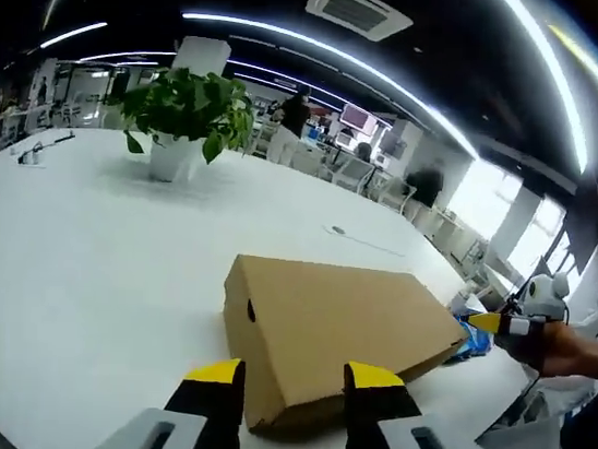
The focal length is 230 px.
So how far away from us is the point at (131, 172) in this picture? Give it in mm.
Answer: 489
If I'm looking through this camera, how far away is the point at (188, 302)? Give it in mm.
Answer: 248
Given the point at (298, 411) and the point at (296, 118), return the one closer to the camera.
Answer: point at (298, 411)
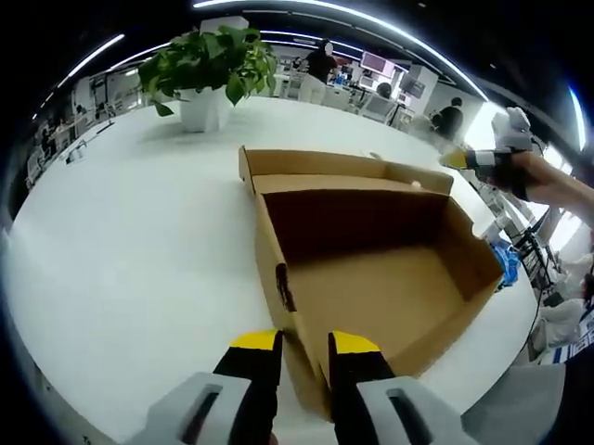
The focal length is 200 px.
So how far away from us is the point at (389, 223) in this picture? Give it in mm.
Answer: 227
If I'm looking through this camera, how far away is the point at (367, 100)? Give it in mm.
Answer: 1923
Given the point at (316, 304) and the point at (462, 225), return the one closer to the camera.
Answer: point at (316, 304)
